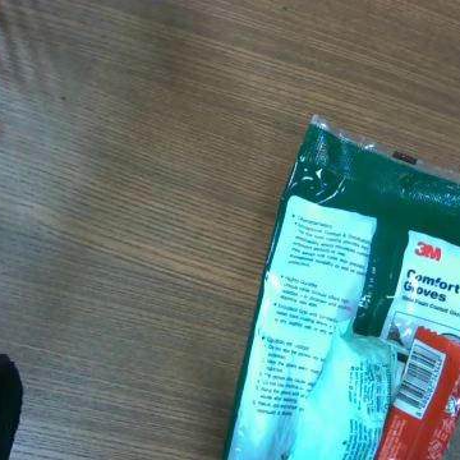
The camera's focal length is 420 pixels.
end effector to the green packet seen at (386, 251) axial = 13 centimeters
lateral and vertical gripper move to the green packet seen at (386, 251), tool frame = right by 7 centimeters and down by 4 centimeters
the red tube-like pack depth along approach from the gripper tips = 6 centimeters
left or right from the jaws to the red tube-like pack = right
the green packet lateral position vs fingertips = right by 7 centimeters
